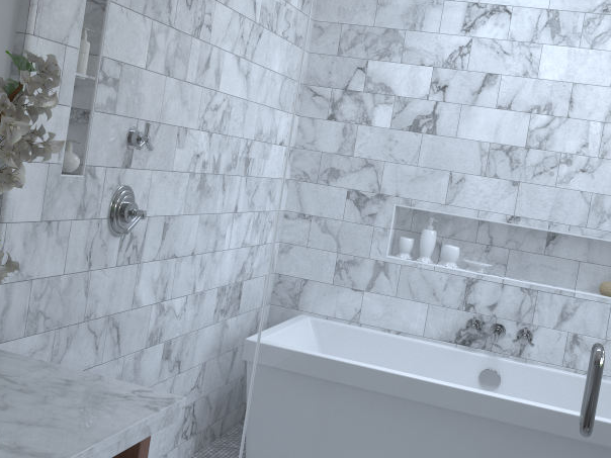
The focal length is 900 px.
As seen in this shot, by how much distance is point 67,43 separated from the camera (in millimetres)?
5460

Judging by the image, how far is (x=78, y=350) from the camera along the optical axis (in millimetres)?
4837

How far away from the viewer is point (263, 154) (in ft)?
20.6

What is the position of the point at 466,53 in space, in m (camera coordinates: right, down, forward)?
(1.18, -1.30, 6.62)

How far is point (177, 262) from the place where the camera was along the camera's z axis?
5.41 m

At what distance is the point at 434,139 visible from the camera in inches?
252

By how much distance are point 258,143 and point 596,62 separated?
2464 millimetres

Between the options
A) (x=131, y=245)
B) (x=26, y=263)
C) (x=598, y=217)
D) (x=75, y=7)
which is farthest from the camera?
(x=598, y=217)

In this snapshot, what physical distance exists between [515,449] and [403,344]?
117 cm

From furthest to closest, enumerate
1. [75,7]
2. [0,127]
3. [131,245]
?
[75,7] > [131,245] > [0,127]

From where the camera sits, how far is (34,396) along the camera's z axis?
1.87 meters

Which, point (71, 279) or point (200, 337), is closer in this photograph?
point (71, 279)

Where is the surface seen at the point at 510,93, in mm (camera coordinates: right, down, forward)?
(1455, -967, 6443)

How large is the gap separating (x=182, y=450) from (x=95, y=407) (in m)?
3.58

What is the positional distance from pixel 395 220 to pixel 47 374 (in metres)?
4.41

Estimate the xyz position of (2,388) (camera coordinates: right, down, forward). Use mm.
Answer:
(-642, 339, 1883)

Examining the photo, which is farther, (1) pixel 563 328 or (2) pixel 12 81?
(1) pixel 563 328

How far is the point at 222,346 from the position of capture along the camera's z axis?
5.67m

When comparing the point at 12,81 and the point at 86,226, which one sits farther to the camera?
the point at 86,226

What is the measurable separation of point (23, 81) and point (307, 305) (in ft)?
14.9

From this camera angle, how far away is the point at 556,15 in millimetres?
6610

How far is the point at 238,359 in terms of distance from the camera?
5.84m

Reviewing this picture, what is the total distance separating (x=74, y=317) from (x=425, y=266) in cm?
238
